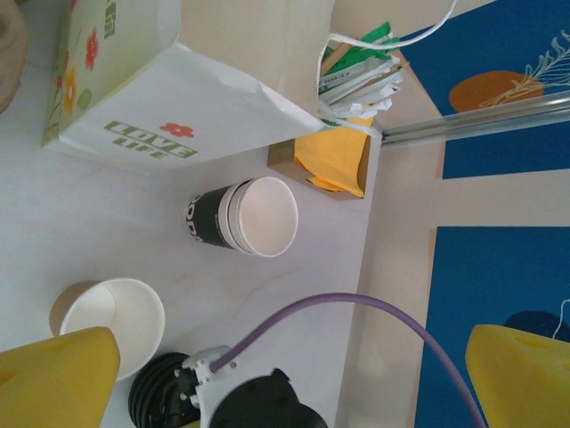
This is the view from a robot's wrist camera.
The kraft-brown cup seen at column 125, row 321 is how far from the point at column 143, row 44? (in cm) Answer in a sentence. The vector from the point at column 143, row 44 to the kraft-brown cup seen at column 125, row 321 has a length of 29.4 cm.
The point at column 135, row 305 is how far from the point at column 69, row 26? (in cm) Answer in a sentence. The vector from the point at column 69, row 26 to the point at column 135, row 305 has a length of 26.3 cm.
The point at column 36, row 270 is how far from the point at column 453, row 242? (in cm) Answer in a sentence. The vector from the point at column 453, row 242 to the point at column 36, row 270 has a length of 70.3 cm.
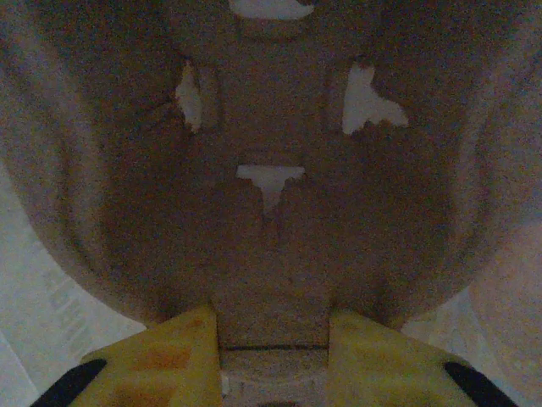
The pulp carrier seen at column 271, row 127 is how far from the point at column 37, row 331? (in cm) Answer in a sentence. The vector from the point at column 37, row 331 to the pulp carrier seen at column 271, row 127 has a length of 13.5 cm.
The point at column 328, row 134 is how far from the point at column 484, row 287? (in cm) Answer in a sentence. The vector from the point at column 484, row 287 to the point at column 328, row 134 has a length of 9.0 cm.
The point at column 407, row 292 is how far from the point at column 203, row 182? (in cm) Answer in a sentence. The vector from the point at column 203, row 182 to the point at column 407, row 292 has a length of 6.6 cm.
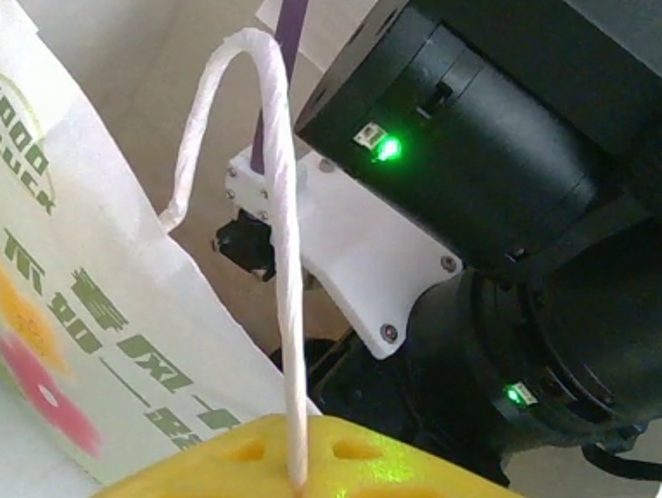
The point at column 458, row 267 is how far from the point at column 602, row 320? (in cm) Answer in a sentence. The vector from the point at column 602, row 320 to the point at column 458, row 267 has a length of 8.5 cm.
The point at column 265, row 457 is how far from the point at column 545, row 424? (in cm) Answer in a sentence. The vector from the point at column 545, row 424 to the point at column 265, row 457 has a length of 12.8 cm.
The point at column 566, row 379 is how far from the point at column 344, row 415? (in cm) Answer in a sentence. The vector from the point at column 344, row 415 to the point at column 566, row 379 has a length of 6.5 cm.
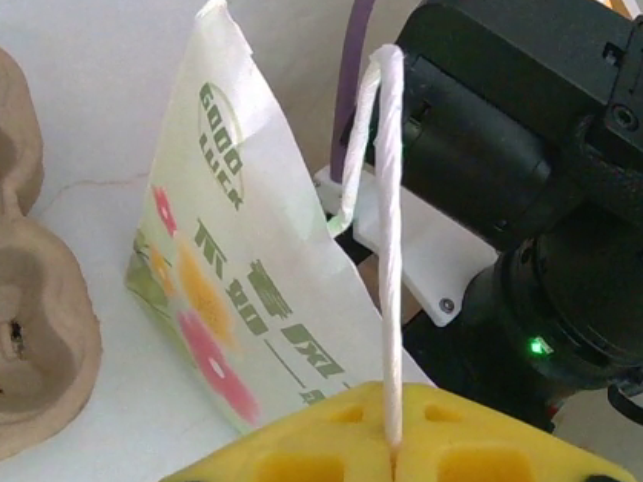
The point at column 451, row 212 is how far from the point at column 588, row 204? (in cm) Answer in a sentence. The vector from the point at column 588, row 204 to the point at column 451, row 212 has a length of 3.9 cm.
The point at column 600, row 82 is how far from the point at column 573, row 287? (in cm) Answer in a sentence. The vector from the point at column 573, row 287 to the point at column 600, row 82 has a length of 6.5 cm.
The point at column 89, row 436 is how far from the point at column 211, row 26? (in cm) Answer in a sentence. The vector from the point at column 211, row 26 to the point at column 89, row 436 has a length of 27.2 cm.
